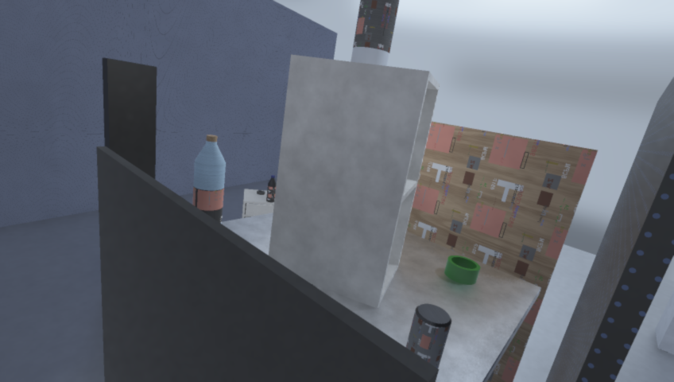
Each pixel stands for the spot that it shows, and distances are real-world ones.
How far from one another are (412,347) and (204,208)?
0.698 meters

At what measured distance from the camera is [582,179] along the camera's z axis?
3.353 feet

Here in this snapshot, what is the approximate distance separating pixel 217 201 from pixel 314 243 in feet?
1.191

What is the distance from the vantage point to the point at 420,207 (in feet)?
4.587

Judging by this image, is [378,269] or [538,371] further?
[538,371]

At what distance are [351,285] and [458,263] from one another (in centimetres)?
43.8

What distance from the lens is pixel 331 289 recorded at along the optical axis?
84.1cm

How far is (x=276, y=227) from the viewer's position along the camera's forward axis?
0.868 metres

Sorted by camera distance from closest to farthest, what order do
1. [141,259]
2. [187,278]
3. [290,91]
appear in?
[187,278] → [141,259] → [290,91]

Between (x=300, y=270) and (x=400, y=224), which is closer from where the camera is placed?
(x=300, y=270)

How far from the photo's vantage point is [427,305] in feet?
2.050

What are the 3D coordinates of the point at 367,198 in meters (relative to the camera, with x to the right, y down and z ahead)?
(0.071, 0.017, 0.758)

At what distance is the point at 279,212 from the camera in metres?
0.855

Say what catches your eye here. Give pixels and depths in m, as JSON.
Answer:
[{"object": "bottle", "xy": [209, 179], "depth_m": 0.965}, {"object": "can", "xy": [429, 333], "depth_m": 0.580}]

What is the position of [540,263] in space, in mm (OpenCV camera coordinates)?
(693, 245, 1121)

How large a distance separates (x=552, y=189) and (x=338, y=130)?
784mm

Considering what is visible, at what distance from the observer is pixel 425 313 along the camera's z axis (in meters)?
0.599

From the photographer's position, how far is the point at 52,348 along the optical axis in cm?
159.8
